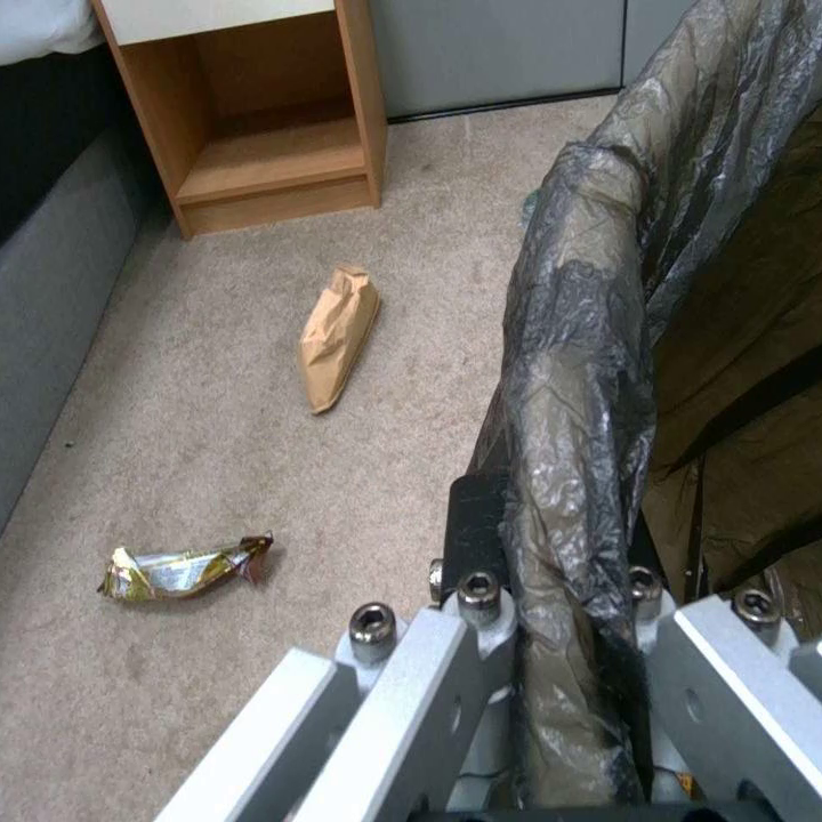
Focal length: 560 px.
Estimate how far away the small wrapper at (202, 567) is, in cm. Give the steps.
Physical size ≈ 16.1 cm
Opposite edges: (105, 576), (262, 562)
Size in the image = √((262 - 105)² + (576 - 562)²) = 158 px
Depth = focal length × physical size / size in the image = 560 × 16.1 / 158 = 57.1 cm
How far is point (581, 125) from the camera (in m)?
1.188
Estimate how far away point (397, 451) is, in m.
0.707
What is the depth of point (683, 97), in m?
0.158
